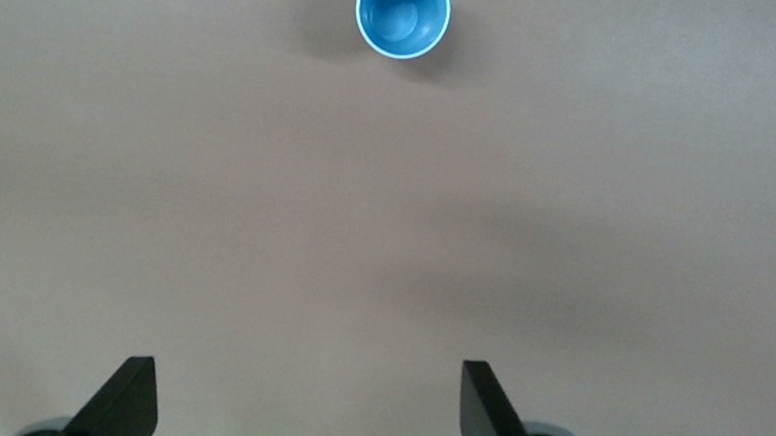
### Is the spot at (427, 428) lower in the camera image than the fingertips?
Yes

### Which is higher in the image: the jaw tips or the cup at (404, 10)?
The cup at (404, 10)

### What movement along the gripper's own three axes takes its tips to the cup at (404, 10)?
Right: 7.2 centimetres, up: 19.0 centimetres and forward: 38.9 centimetres

